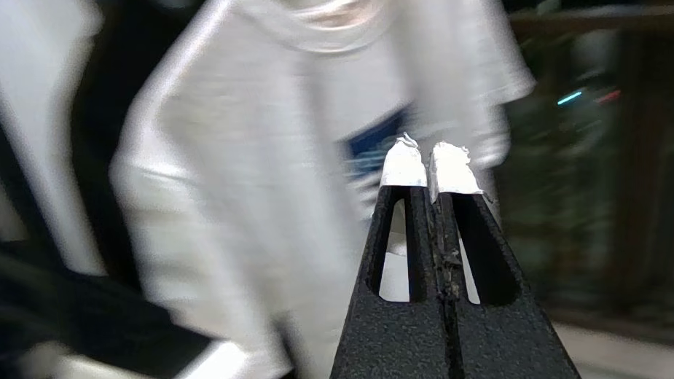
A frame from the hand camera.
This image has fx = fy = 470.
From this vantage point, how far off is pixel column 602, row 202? 97.3 centimetres
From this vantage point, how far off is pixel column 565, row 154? 95.4 centimetres
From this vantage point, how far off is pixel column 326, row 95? 45.4 centimetres
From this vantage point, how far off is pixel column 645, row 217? 93.8 centimetres
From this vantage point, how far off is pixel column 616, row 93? 82.3 centimetres
